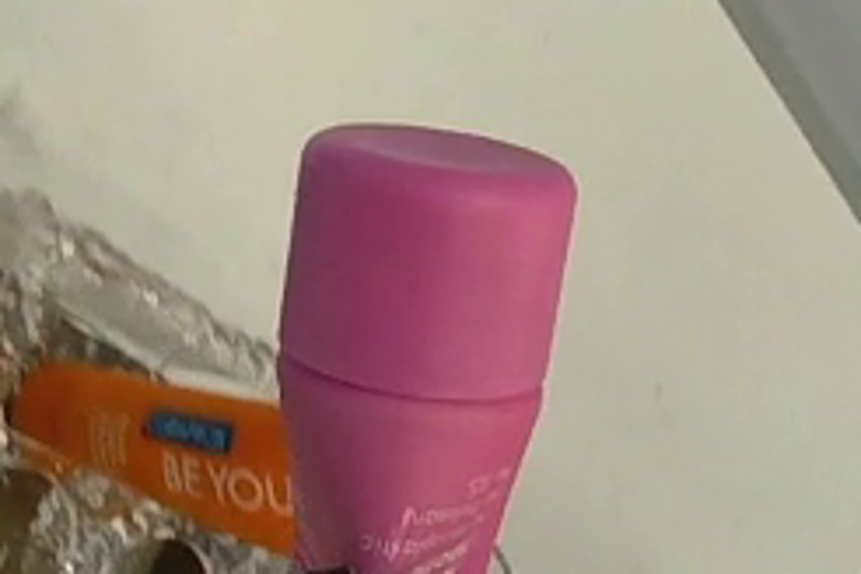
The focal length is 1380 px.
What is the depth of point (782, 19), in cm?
68.2
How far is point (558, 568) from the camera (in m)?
0.621
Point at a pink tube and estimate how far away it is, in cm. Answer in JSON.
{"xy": [432, 232], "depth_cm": 13.0}
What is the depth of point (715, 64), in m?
0.649
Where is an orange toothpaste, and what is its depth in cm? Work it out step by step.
Location: (204, 453)
Edge pixels: (147, 494), (182, 387)
Size in the image = √((182 − 147)² + (494 − 387)²) = 113 px
Physical size ≈ 2.7 cm
Distance from the camera = focal length × physical size ÷ size in the image = 1380 × 2.7 ÷ 113 = 33.0 cm
